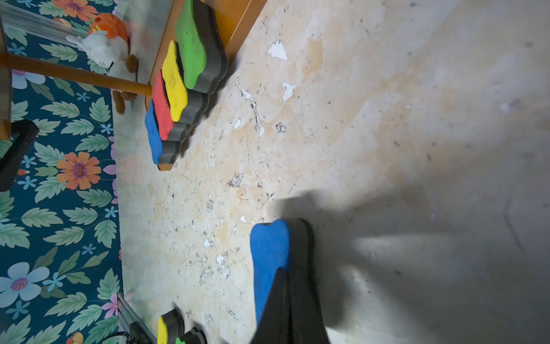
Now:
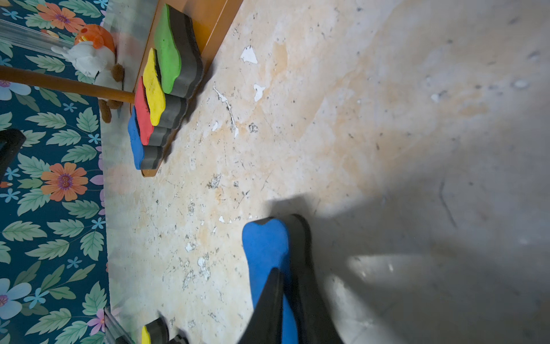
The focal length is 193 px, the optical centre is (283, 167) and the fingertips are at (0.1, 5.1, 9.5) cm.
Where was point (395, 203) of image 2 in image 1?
[447, 219]
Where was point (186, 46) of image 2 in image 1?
[210, 40]
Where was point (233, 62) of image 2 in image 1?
[259, 58]
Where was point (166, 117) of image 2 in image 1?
[187, 113]
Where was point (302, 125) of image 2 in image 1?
[338, 128]
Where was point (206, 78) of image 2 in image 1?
[229, 74]
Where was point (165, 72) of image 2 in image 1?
[187, 66]
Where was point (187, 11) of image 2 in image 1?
[210, 2]
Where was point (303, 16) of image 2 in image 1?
[343, 10]
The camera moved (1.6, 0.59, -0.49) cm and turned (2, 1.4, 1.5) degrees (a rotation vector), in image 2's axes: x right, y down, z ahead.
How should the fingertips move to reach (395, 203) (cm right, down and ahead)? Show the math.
In image 1: (447, 219)
Lens distortion: small
Corrected for the turn = (447, 219) rotated by (-2, -1.4, -1.5) degrees = (442, 221)
Shift in x = 442 − 395 = 47 px
Pixels from centre = 442 − 283 = 159 px
Depth = (focal length × move right − pixels from centre × move ahead) / shift = (193 × 1.6 − 159 × (-0.49)) / 47 = (308.8 − (-77.91)) / 47 = 386.71 / 47 = 8.2 cm
Right of the camera = (x − centre x) × depth / focal length = (395 − 283) × 8.2 / 193 = 4.8 cm
Down from the camera = (y − centre y) × depth / focal length = (203 − 167) × 8.2 / 193 = 1.5 cm
From the fingertips = (right, down, depth) − fingertips = (4.8, 1.5, 8.2) − (0.1, 5.1, 9.5) = (4.7, -3.6, -1.3) cm
Is that point where the fingertips would close? no
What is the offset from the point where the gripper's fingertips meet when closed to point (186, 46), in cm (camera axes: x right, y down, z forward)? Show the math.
In image 1: (210, 40)
Lens distortion: small
Corrected for the turn = (210, 40) rotated by (-2, -1.4, -1.5) degrees = (203, 50)
Shift in x = 203 − 186 = 17 px
Pixels from centre = 203 − 283 = -80 px
Depth = (focal length × move right − pixels from centre × move ahead) / shift = (193 × 1.6 − (-80) × (-0.49)) / 17 = (308.8 − 39.2) / 17 = 269.6 / 17 = 15.9 cm
Right of the camera ≈ -8.0 cm
Down from the camera ≈ -9.3 cm
From the fingertips = (right, down, depth) − fingertips = (-8.0, -9.3, 15.9) − (0.1, 5.1, 9.5) = (-8.1, -14.4, 6.4) cm
Is that point where the fingertips would close? no
